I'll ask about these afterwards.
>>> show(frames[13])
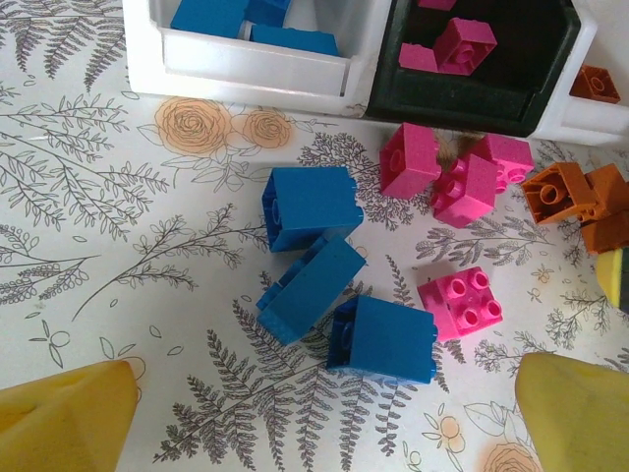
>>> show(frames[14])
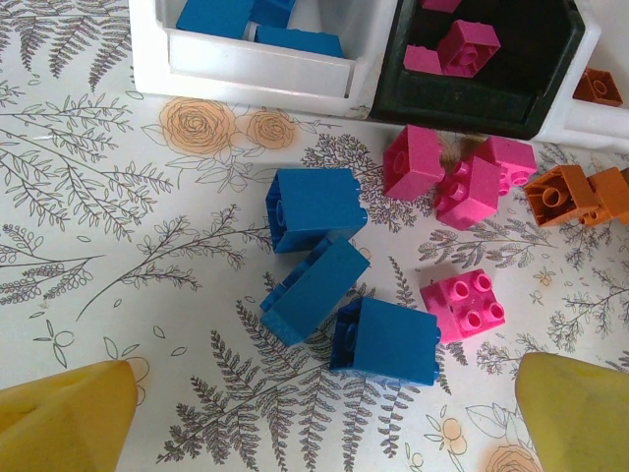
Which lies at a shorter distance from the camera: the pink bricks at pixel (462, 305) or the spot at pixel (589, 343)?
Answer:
The pink bricks at pixel (462, 305).
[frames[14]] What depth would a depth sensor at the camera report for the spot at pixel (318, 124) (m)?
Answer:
About 0.236 metres.
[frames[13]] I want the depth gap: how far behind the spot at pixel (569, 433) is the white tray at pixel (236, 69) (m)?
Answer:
About 0.110 metres.
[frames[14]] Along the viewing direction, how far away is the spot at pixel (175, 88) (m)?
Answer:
About 0.182 metres.
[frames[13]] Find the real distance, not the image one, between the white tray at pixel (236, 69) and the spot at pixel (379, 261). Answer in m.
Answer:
About 0.124 metres.
